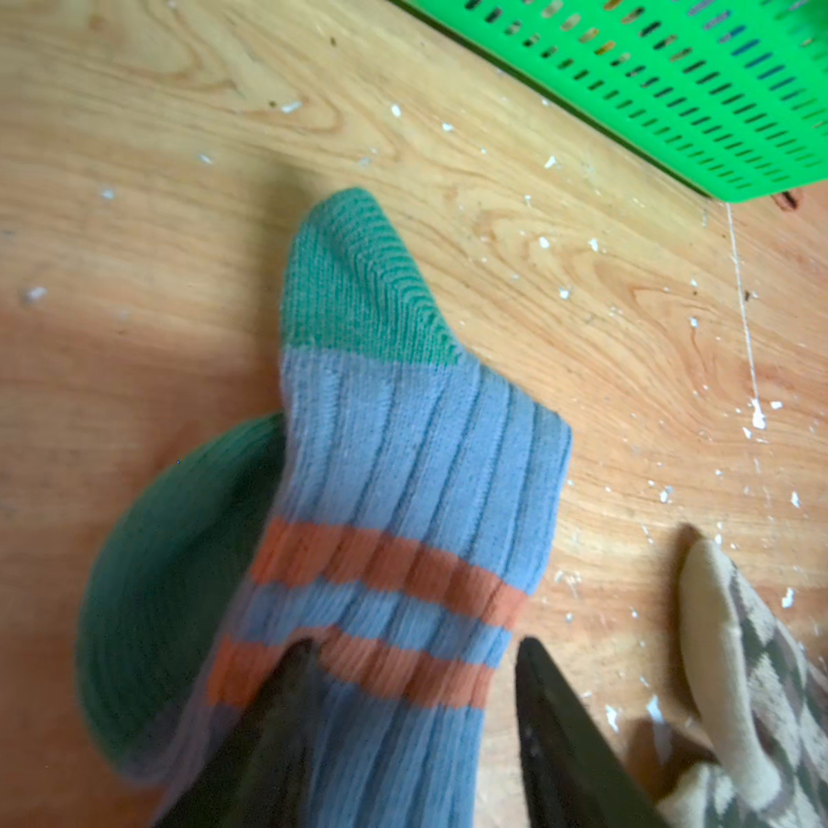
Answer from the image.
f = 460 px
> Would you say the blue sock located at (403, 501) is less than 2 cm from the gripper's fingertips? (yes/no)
No
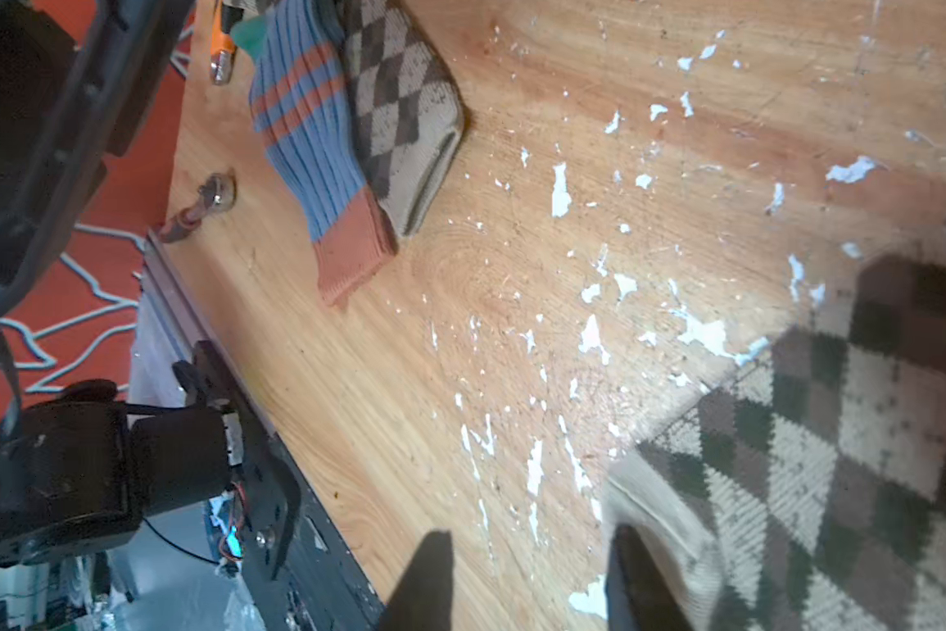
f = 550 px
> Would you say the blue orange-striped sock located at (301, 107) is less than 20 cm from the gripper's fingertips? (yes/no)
No
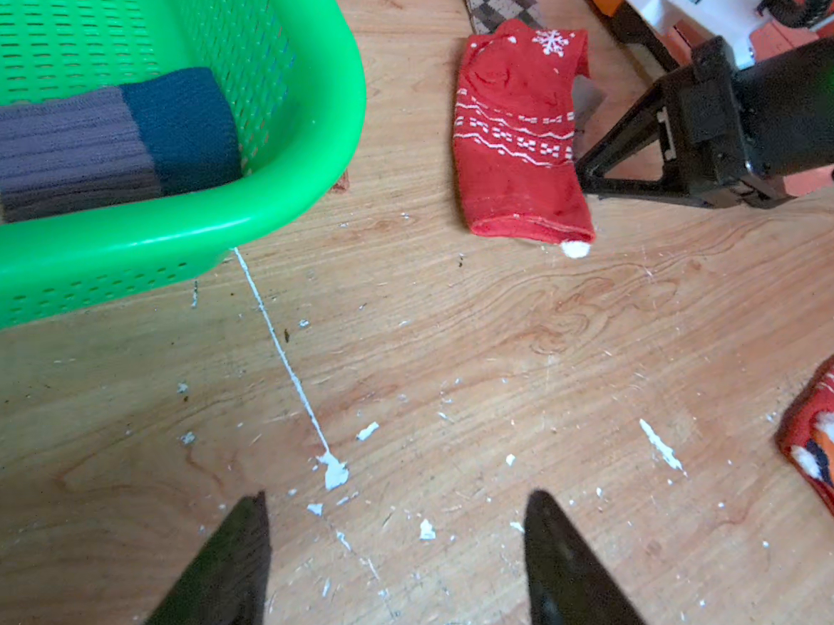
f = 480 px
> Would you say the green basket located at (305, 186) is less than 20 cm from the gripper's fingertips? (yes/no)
Yes
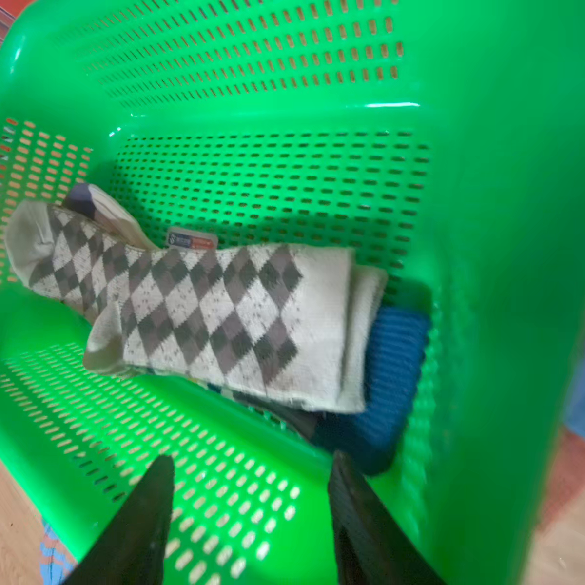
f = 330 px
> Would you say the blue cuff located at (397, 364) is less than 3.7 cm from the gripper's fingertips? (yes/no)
No
